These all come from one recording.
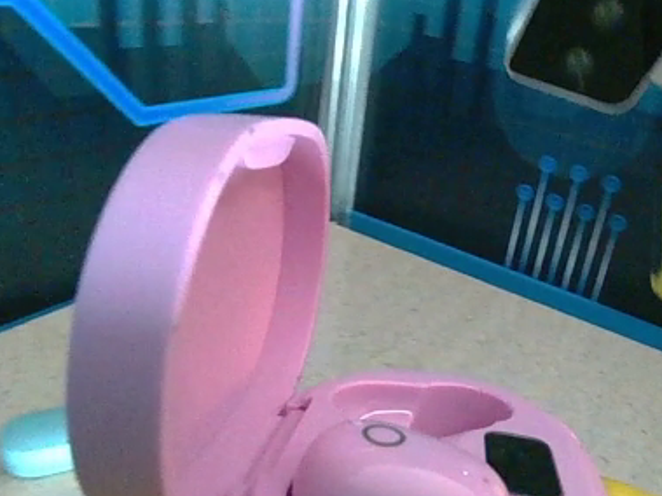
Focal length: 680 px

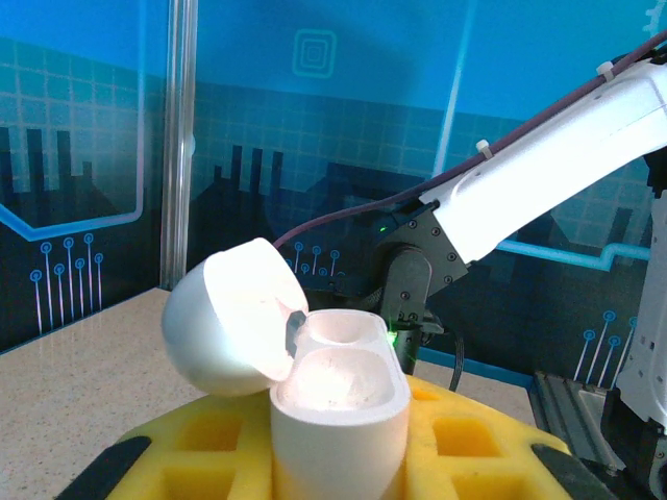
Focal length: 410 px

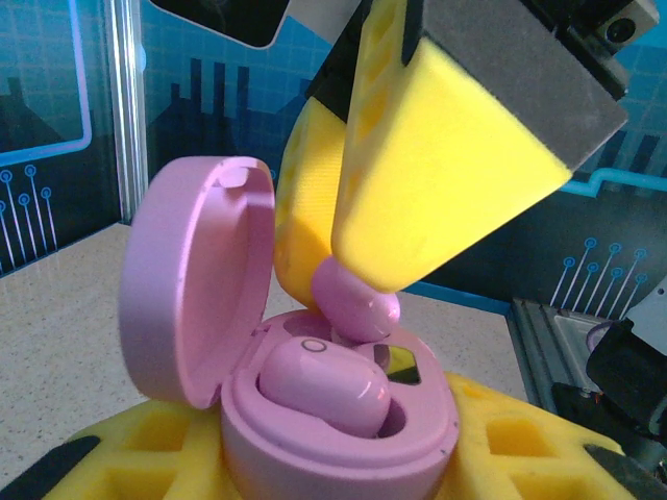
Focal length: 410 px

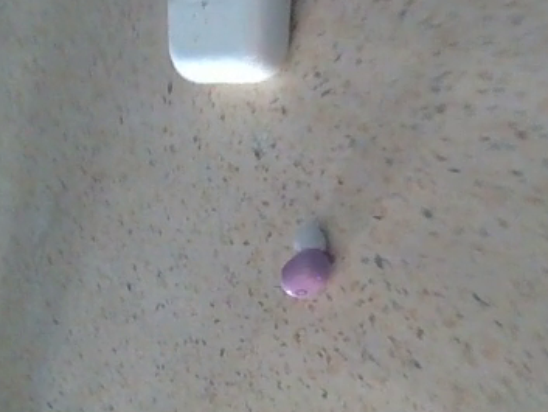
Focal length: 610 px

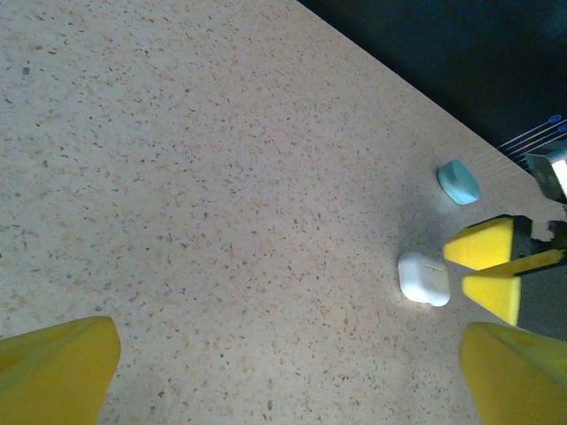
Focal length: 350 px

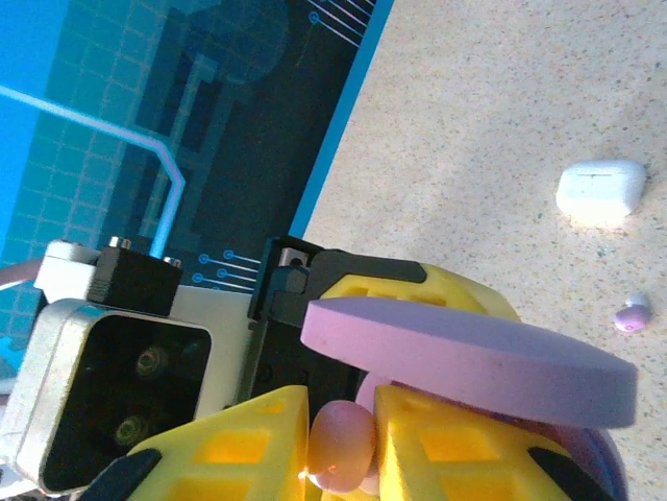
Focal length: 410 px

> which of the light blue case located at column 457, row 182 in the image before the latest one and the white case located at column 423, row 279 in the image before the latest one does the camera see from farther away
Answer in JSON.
{"answer": "light blue case"}
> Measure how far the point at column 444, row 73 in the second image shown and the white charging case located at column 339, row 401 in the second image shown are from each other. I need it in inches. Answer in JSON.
{"answer_in": 26.4}
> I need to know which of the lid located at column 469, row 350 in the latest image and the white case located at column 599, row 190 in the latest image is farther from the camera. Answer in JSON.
{"answer": "white case"}
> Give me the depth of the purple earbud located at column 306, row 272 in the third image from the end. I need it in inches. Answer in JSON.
{"answer_in": 8.9}
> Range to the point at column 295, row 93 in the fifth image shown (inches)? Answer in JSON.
{"answer_in": 12.8}
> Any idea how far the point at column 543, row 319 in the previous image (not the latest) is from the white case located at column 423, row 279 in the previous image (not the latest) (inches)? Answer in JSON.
{"answer_in": 3.6}
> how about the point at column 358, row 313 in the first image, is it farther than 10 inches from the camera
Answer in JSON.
{"answer": true}
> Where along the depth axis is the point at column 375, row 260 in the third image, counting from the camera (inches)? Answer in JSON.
{"answer_in": 2.8}
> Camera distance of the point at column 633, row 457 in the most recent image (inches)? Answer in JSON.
{"answer_in": 10.7}
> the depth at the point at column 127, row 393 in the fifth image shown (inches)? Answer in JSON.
{"answer_in": 6.4}
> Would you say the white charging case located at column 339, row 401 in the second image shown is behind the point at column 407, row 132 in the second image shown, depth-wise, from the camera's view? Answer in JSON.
{"answer": false}
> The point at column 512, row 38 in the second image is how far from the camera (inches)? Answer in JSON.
{"answer_in": 23.6}
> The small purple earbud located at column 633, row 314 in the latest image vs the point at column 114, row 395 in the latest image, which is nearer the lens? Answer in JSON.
{"answer": "point at column 114, row 395 in the latest image"}
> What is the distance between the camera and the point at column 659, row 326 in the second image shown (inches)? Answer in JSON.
{"answer_in": 12.8}
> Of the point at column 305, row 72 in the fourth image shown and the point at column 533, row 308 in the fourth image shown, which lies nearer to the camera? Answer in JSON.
{"answer": "point at column 533, row 308 in the fourth image shown"}
